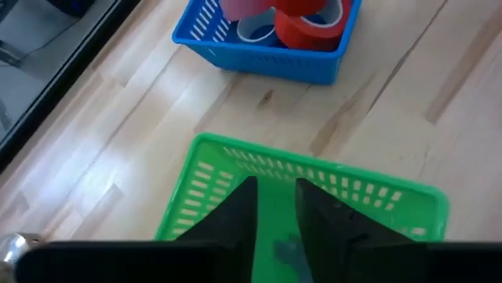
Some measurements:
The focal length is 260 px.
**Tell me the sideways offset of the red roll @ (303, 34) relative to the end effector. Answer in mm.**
29 millimeters right or so.

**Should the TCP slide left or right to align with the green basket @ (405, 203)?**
Right.

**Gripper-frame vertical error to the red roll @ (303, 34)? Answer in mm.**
Go 67 millimeters up.

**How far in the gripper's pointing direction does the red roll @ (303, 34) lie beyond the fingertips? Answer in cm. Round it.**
Around 12 centimeters to go.

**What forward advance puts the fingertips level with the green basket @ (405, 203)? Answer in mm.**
24 millimeters along the approach axis.

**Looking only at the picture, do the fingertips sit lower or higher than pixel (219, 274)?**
The fingertips are higher in the picture.

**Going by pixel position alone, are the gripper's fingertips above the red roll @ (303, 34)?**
No.

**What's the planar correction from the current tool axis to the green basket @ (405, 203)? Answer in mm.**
Move 74 millimeters right and 24 millimeters down.

